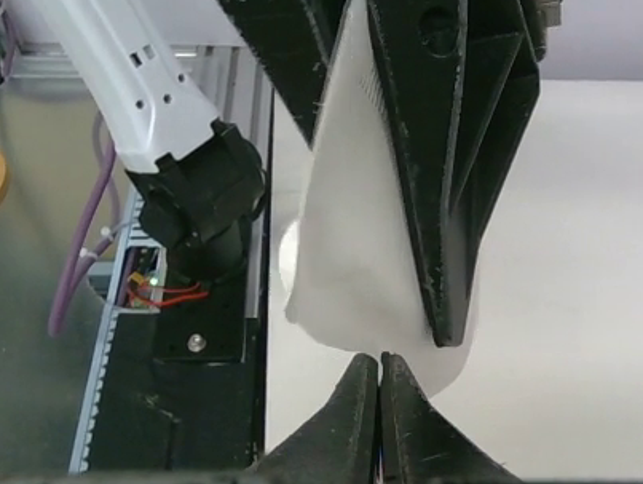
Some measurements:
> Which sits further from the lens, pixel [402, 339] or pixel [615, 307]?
pixel [615, 307]
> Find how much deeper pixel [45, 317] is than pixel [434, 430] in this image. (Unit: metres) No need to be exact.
0.45
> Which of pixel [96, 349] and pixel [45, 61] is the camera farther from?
pixel [45, 61]
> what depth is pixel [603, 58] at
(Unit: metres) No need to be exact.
0.76
